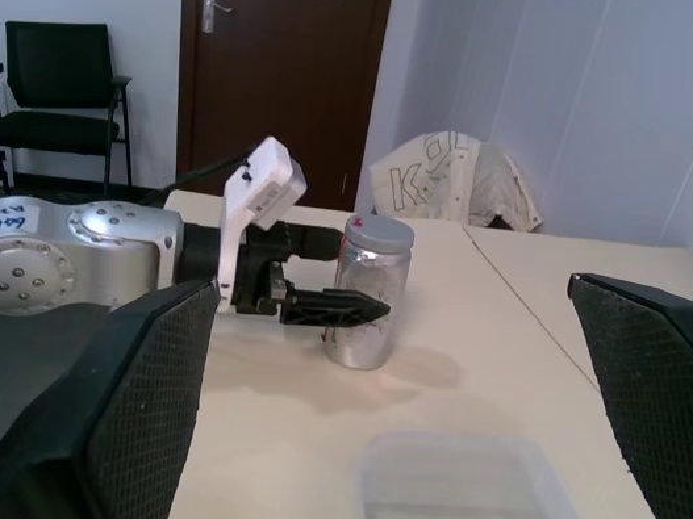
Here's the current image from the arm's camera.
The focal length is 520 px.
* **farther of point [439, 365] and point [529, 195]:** point [529, 195]
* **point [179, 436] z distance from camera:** 80 millimetres
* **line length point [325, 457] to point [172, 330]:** 259 millimetres
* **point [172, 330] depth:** 80 millimetres
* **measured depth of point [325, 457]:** 314 millimetres
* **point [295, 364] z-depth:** 395 millimetres
